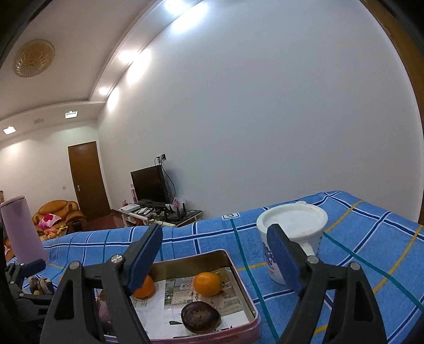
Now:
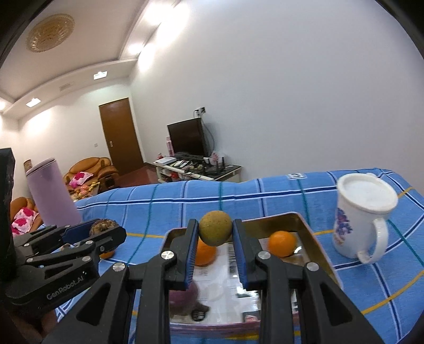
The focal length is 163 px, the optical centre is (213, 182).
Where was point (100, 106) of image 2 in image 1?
[69, 147]
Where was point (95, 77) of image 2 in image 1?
[66, 116]
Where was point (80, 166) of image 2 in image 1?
[49, 208]
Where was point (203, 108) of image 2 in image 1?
[163, 154]
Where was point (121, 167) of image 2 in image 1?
[89, 212]
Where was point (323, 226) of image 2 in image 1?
[259, 259]
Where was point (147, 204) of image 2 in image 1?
[102, 247]
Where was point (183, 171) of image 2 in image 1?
[146, 218]
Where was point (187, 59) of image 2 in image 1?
[149, 105]
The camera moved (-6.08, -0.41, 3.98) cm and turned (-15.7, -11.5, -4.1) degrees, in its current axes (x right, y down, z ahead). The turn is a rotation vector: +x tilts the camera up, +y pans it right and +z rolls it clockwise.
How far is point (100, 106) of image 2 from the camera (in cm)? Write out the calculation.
Same point in image 1: (69, 147)
Lens distortion: too large to triangulate
Depth ≈ 317.2 cm
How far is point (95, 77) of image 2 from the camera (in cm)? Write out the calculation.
Same point in image 1: (66, 116)
Lens distortion: too large to triangulate
Depth ≈ 255.3 cm
